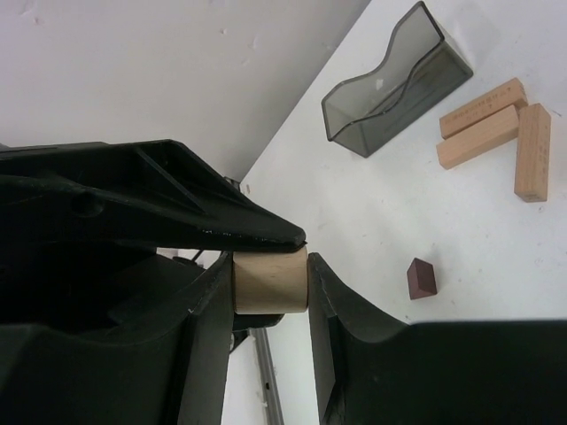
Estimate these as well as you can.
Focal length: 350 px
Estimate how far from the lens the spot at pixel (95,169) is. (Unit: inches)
5.1 inches
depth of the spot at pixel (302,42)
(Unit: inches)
26.5 inches
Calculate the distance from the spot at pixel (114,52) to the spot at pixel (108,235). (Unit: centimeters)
61.5 centimeters
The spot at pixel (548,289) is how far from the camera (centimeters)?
24.8 centimeters
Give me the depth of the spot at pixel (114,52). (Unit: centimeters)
60.4 centimeters
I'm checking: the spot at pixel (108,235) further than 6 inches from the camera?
No
